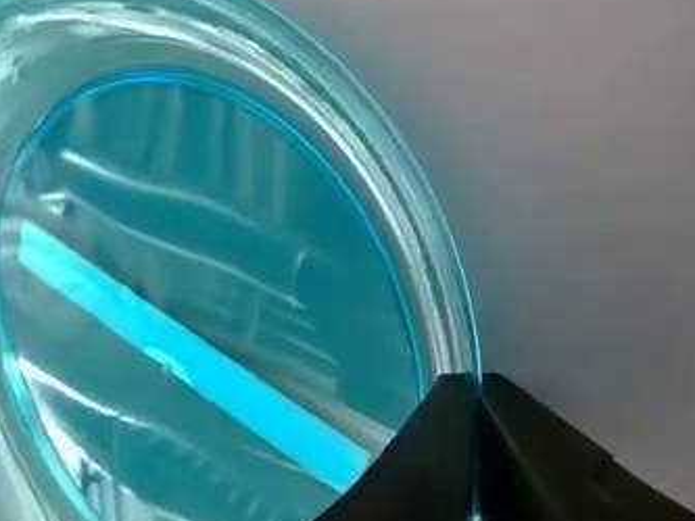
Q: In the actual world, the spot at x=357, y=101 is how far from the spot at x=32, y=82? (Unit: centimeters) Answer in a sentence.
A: The estimated distance from the spot at x=32, y=82 to the spot at x=357, y=101 is 8.5 cm.
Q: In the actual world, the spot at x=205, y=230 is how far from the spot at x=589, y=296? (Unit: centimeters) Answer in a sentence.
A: The estimated distance from the spot at x=589, y=296 to the spot at x=205, y=230 is 7.7 cm.
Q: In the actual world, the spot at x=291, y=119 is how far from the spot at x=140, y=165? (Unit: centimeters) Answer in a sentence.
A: The estimated distance from the spot at x=140, y=165 to the spot at x=291, y=119 is 4.0 cm.
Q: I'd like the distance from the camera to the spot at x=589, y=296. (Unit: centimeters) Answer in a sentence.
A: The distance between the camera and the spot at x=589, y=296 comes out to 10.0 cm.
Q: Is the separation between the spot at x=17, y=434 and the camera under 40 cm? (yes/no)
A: yes
